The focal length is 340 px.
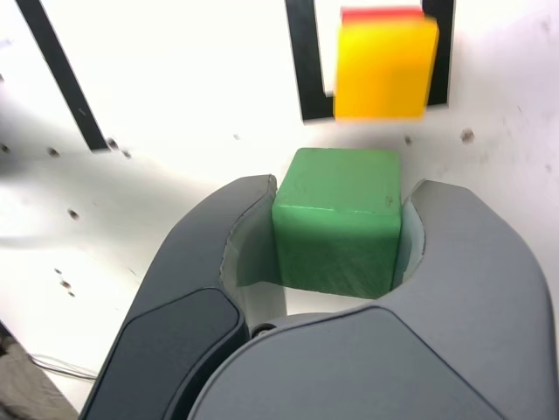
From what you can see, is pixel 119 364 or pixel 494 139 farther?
pixel 494 139

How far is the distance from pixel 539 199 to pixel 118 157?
33.4 centimetres

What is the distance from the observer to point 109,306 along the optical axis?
41.4 centimetres

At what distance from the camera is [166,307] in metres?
0.07

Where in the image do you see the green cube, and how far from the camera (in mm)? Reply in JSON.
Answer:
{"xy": [336, 220], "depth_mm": 103}

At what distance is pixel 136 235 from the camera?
0.34 m

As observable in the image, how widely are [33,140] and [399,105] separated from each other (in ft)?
1.02

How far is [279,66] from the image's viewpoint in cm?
23.0

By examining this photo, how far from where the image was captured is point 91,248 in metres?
0.36

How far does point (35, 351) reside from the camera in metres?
0.51

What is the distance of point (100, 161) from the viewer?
0.30 meters

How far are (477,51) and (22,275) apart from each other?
51.2cm

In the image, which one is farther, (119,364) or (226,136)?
(226,136)

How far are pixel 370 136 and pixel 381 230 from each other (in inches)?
6.28

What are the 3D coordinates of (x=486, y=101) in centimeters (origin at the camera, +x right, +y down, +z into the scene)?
(13.5, -7.1, 21.8)

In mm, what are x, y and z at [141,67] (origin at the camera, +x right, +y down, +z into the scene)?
(-99, -105, 249)

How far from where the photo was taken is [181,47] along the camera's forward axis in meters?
0.24
